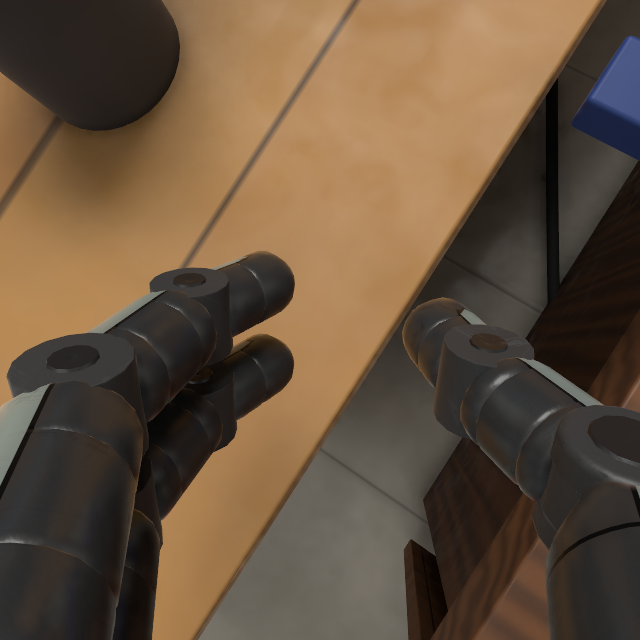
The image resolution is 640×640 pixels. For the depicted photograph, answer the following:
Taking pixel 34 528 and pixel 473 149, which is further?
pixel 473 149

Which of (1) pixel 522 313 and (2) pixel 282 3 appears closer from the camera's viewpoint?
(2) pixel 282 3

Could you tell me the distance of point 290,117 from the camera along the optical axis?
0.722 feet

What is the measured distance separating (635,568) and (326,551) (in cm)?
102.3

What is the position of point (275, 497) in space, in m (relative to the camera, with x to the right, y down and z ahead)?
(-0.018, 0.070, 0.204)

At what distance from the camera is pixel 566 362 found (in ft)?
2.112

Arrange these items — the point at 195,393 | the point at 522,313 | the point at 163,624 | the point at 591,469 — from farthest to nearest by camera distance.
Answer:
the point at 522,313 > the point at 163,624 > the point at 195,393 > the point at 591,469

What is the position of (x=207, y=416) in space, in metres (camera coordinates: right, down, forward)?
(-0.024, 0.020, 0.108)

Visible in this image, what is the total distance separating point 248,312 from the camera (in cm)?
11.2

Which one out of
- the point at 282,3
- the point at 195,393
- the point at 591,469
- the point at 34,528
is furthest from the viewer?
the point at 282,3

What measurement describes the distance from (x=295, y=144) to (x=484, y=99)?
79mm

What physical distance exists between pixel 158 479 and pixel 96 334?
0.029m

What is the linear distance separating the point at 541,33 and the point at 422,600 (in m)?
0.681

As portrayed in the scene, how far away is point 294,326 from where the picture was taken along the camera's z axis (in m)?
0.211

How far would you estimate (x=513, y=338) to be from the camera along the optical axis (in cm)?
11.0

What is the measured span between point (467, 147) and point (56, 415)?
0.189 meters

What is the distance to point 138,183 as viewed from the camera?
0.745 feet

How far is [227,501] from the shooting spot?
20.7 centimetres

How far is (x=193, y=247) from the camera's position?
220mm

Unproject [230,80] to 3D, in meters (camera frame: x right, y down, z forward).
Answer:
(-0.039, -0.104, 0.226)

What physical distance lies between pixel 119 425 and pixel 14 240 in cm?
20.4

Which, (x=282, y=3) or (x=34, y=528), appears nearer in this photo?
(x=34, y=528)

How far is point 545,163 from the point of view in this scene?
1011 mm
